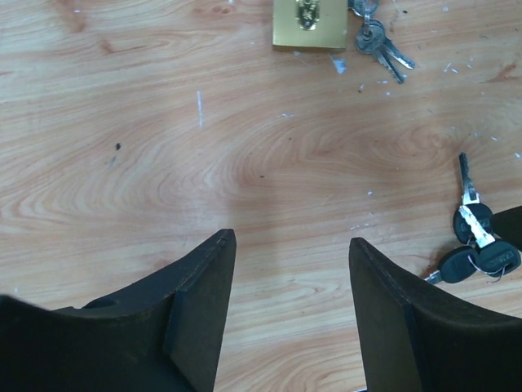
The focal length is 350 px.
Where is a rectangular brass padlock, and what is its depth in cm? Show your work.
Location: (309, 20)
Edge pixels: (273, 24), (347, 24)
Size in the image = 347 - 273 = 74 px
True size ≈ 4.4 cm
Depth = focal length × true size / size in the image = 350 × 4.4 / 74 = 20.8 cm
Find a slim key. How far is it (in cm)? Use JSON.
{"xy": [456, 269], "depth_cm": 23.8}
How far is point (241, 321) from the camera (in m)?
0.24
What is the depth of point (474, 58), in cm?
23.5
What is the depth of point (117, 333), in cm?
5.1
